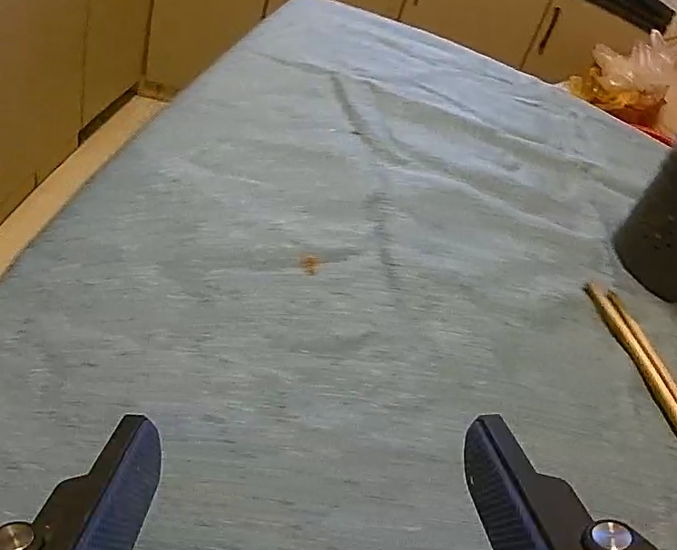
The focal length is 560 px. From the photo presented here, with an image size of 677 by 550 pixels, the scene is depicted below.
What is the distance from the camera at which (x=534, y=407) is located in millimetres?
237

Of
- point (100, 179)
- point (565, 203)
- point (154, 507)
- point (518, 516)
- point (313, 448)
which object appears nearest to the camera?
point (518, 516)

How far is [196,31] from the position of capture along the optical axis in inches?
59.79

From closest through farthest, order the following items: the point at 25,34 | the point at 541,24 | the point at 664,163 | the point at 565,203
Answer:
the point at 664,163
the point at 565,203
the point at 25,34
the point at 541,24

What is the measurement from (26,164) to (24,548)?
132.3 cm

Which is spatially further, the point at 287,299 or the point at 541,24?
the point at 541,24

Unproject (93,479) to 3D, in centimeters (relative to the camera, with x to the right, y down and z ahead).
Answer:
(-4.3, 3.6, 8.7)

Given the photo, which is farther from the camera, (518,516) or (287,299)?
(287,299)

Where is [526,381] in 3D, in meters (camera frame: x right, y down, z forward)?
(0.088, 0.049, 0.247)

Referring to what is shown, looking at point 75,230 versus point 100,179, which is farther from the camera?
point 100,179

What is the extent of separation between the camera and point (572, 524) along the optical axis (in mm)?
79

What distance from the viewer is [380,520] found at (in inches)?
7.00

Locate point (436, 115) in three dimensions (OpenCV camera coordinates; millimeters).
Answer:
(78, -125, 424)

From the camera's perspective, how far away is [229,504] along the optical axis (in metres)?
0.166

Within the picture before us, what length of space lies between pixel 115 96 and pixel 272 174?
4.743 ft

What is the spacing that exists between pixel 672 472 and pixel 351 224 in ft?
0.697

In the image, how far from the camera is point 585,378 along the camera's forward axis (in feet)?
0.852

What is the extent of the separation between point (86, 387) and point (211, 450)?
5.0cm

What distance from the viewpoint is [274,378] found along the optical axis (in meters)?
0.207

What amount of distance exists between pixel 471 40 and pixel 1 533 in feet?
5.123

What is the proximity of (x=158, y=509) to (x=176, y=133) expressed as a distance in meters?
0.217

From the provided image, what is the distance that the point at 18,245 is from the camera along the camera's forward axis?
3.647ft

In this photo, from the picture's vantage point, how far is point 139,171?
27.0 cm
